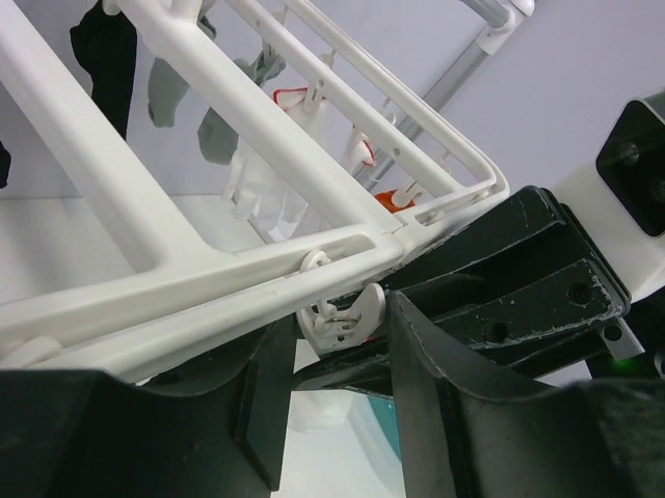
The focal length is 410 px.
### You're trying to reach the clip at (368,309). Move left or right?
right

